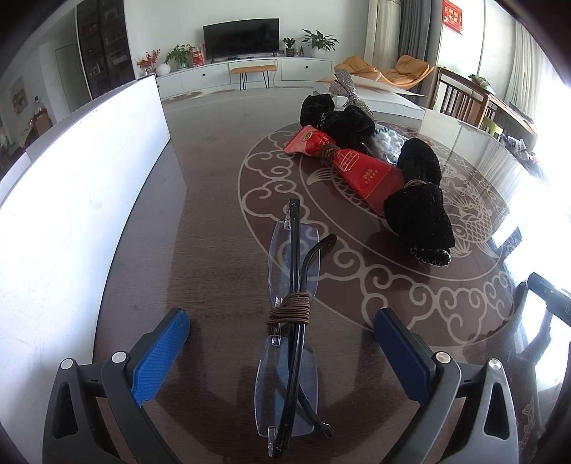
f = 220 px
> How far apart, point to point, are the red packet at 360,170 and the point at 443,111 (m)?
2.602
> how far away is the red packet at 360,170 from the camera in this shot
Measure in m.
0.166
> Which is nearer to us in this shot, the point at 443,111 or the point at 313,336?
point at 313,336
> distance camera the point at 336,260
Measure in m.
0.140
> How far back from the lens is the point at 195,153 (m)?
0.226
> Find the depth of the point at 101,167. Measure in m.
0.121
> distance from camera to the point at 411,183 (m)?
0.137
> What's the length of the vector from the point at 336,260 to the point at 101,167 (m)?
0.190
